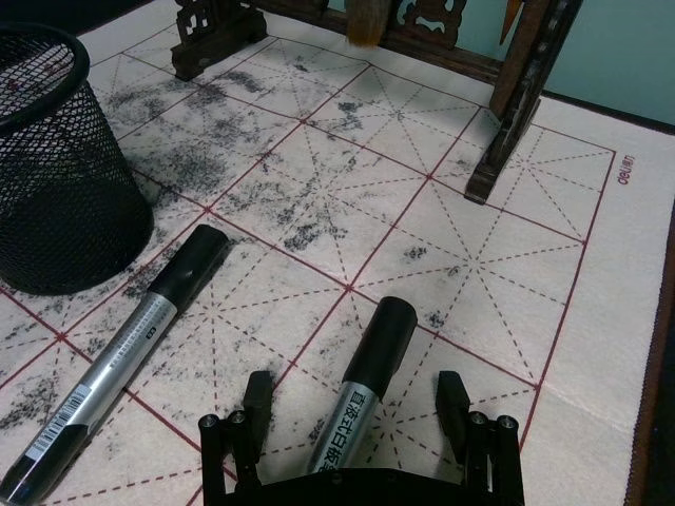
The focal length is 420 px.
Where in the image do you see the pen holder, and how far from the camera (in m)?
(59,158), 0.165 m

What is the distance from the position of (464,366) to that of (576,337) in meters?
0.06

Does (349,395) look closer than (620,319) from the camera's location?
Yes

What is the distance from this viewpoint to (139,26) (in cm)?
38.9

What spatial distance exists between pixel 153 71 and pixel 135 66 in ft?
0.06

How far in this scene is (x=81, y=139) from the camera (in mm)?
172

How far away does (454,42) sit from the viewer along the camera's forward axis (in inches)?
9.72

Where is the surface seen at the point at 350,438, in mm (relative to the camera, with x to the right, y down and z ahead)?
(6, 71, 158)

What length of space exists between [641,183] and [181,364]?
11.60 inches

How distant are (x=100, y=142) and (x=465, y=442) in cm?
19.1

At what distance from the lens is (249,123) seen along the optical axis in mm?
297

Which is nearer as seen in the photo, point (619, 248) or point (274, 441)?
point (274, 441)

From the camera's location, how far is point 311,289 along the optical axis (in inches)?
8.41

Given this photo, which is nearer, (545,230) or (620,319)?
(620,319)

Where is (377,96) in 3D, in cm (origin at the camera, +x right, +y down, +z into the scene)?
(3.3, -12.1, 32.1)

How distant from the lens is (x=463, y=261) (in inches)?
8.85

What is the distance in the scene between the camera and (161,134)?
290mm

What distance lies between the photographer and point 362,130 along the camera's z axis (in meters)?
0.29
